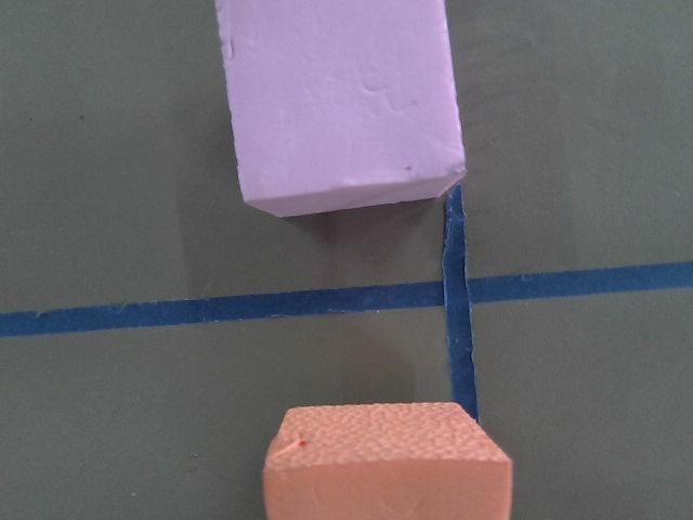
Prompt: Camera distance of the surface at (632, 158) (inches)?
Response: 7.6

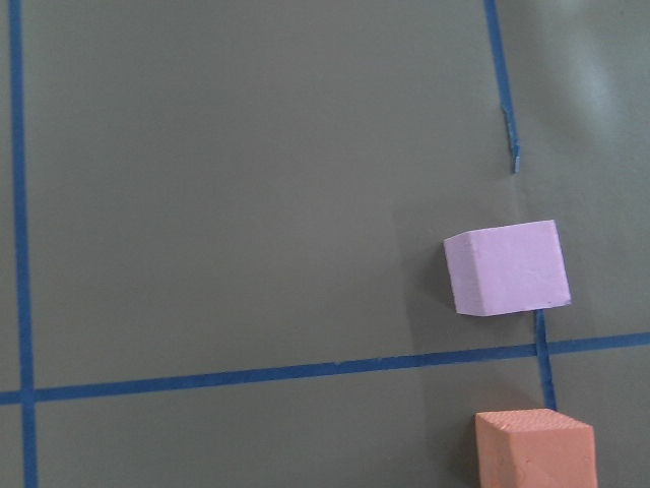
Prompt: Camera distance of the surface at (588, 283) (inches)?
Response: 15.3

